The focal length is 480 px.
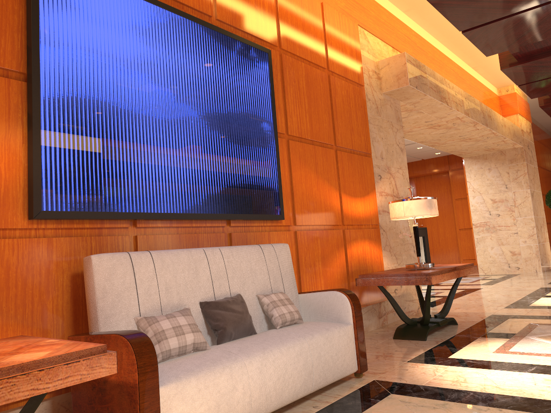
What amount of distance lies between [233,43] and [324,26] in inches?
64.5

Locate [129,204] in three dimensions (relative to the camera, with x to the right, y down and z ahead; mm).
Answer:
(-846, 100, 2761)

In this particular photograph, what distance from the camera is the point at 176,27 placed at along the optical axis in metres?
3.25

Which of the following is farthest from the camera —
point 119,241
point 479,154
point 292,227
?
point 479,154

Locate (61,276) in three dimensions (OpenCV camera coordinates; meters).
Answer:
(-1.10, 0.46, 2.44)

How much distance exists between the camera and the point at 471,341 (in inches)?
158

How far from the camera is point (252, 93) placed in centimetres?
379

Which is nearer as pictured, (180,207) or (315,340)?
(315,340)

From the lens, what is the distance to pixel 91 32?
2729 millimetres

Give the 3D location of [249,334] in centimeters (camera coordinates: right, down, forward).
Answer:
(-15, 87, 283)

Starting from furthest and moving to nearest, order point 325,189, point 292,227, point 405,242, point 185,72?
point 405,242
point 325,189
point 292,227
point 185,72

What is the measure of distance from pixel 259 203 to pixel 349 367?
1.34m

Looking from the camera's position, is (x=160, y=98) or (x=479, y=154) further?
(x=479, y=154)

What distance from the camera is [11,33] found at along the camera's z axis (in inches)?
95.5

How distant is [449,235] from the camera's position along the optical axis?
42.9 feet

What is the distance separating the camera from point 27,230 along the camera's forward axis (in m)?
2.37

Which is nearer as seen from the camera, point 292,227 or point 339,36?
point 292,227

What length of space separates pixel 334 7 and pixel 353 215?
2.31 metres

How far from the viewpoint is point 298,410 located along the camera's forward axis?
2.64 metres

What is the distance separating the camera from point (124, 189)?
9.02ft

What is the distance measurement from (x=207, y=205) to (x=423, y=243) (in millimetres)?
7982

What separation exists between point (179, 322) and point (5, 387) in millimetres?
1087

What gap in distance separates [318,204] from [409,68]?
8.17 feet
